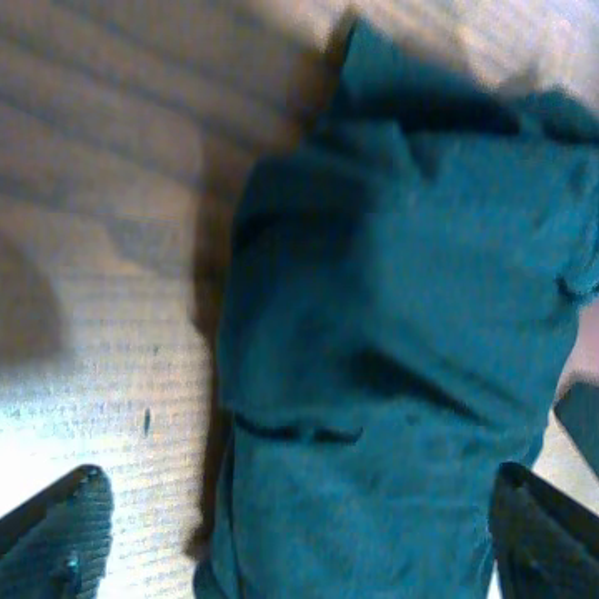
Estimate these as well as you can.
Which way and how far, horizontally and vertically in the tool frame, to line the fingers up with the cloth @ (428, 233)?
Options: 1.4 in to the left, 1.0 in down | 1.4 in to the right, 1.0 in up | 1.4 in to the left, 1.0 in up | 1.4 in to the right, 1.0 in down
1.4 in to the right, 1.0 in up
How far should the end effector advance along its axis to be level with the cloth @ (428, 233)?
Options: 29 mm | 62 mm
62 mm
